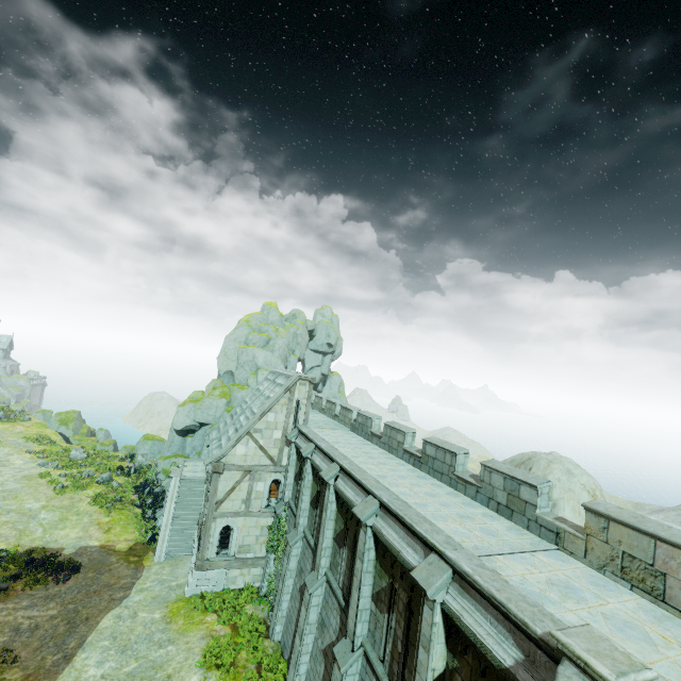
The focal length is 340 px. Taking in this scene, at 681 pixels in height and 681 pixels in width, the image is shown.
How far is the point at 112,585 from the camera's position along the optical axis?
19750mm

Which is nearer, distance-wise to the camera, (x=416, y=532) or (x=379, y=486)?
(x=416, y=532)

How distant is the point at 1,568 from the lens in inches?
781

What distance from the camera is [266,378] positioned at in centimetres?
2930

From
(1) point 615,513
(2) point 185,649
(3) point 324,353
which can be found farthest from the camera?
(3) point 324,353

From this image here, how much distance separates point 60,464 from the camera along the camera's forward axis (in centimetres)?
3338

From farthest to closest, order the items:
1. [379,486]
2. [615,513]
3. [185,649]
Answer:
[185,649] > [379,486] > [615,513]

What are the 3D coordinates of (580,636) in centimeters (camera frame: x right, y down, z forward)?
(379, 468, 538)

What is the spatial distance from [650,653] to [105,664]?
20.1 metres

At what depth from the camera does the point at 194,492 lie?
1065 inches

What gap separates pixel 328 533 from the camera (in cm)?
1444

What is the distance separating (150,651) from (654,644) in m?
19.7

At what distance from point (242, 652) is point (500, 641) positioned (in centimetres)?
1526

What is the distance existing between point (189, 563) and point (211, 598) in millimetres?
4291

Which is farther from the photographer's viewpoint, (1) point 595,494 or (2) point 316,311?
(2) point 316,311

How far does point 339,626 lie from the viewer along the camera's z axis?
12477 mm

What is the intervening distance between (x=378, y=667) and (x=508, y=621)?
577 centimetres

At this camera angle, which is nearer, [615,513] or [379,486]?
[615,513]

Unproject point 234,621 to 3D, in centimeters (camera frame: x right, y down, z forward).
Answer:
(-550, 1462, 1769)

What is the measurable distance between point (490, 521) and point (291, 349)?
36.4 metres

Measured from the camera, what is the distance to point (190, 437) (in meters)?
35.6

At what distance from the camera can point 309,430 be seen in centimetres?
2056

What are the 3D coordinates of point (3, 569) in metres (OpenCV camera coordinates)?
(-19.55, 13.31, 19.77)
